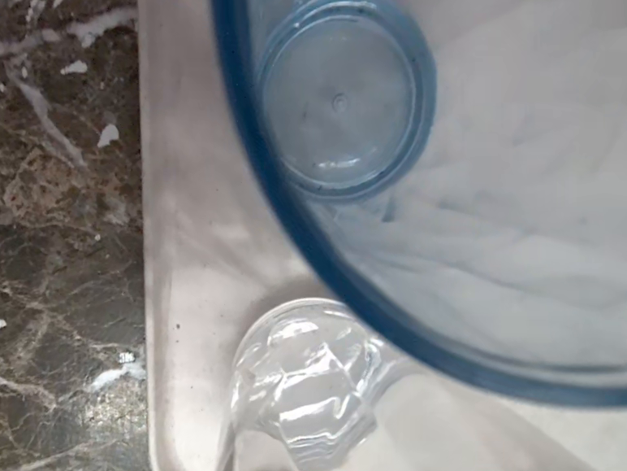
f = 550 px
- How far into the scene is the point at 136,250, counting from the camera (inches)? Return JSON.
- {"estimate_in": 7.5}
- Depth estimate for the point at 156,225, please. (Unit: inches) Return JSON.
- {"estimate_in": 7.2}
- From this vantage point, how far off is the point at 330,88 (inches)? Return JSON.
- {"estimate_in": 7.7}
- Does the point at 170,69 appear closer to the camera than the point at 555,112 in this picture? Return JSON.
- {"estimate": true}
